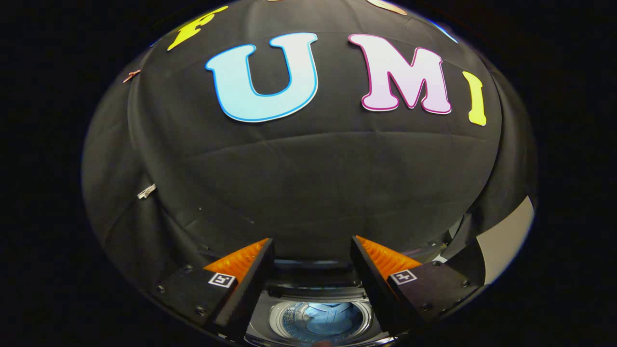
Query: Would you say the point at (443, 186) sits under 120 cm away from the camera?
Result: yes
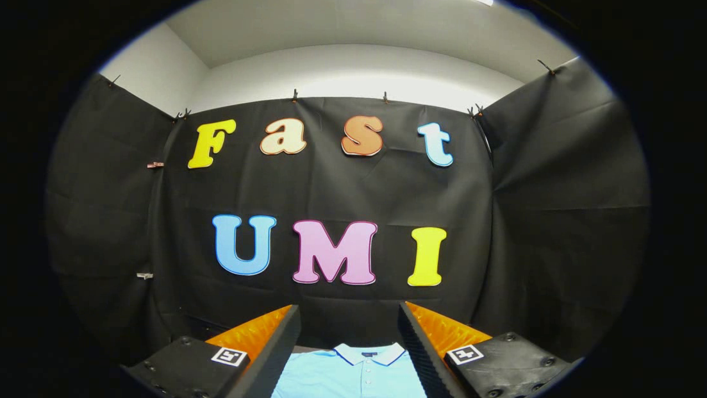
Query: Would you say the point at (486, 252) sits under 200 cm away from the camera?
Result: yes
